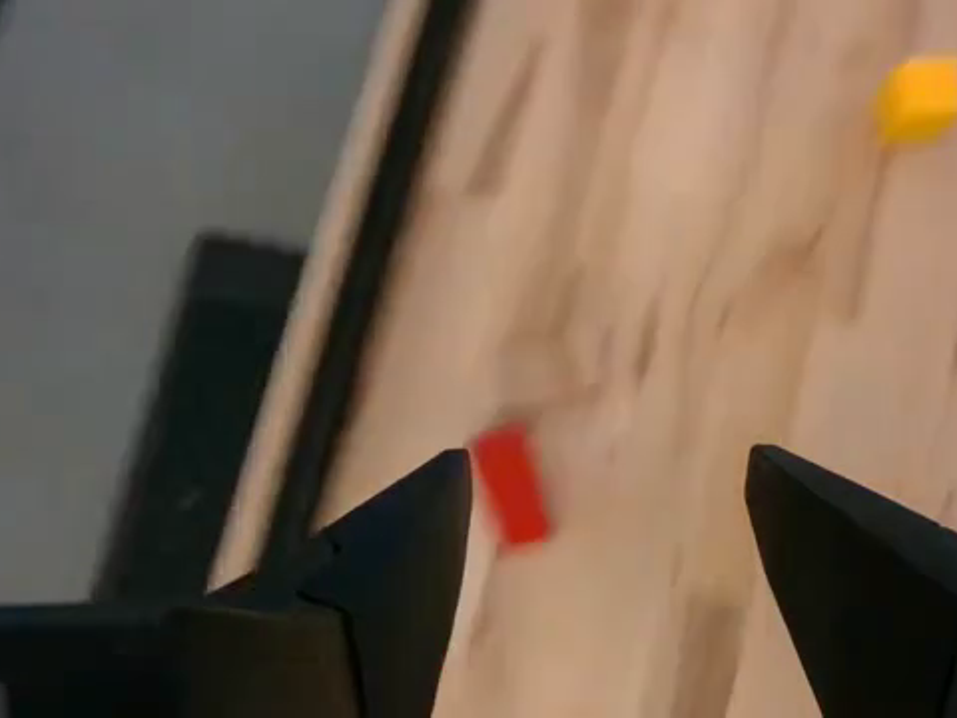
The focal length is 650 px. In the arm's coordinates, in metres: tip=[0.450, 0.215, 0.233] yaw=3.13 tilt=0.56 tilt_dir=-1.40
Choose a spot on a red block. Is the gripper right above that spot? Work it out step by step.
Red block: at (499, 447)
Where the gripper would land: (622, 490)
Gap right in the picture: about -0.060 m
Gap up in the picture: about 0.020 m
Picture right, in the arm's axes = (cos(yaw), sin(yaw)) = (cos(3.13), sin(3.13)) = (-1.000, 0.012)
Picture up, in the arm's axes = (-sin(yaw), cos(yaw)) = (-0.012, -1.000)
Move = gap right * picture right + gap up * picture up = -0.060 * (-1.000, 0.012) + 0.020 * (-0.012, -1.000) = (0.060, -0.021) m
Target = tip + move = (0.450, 0.215) + (0.060, -0.021) = (0.510, 0.194) m
Distance to move = sqrt(0.060^2 + (-0.021)^2) = 0.064 m
Lined up (within 0.02 m)? 0.064 >= 0.02, so no
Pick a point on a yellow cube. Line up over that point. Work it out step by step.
Yellow cube: at (926, 90)
Where the gripper would land: (622, 490)
Gap right in the picture: about 0.157 m
Gap up in the picture: about 0.195 m
Picture right, in the arm's axes = (cos(yaw), sin(yaw)) = (cos(3.13), sin(3.13)) = (-1.000, 0.012)
Picture up, in the arm's axes = (-sin(yaw), cos(yaw)) = (-0.012, -1.000)
Move = gap right * picture right + gap up * picture up = 0.157 * (-1.000, 0.012) + 0.195 * (-0.012, -1.000) = (-0.159, -0.193) m
Target = tip + move = (0.450, 0.215) + (-0.159, -0.193) = (0.291, 0.022) m
Distance to move = sqrt((-0.159)^2 + (-0.193)^2) = 0.250 m
Lined up to begin with (within 0.02 m)? 0.250 >= 0.02, so no
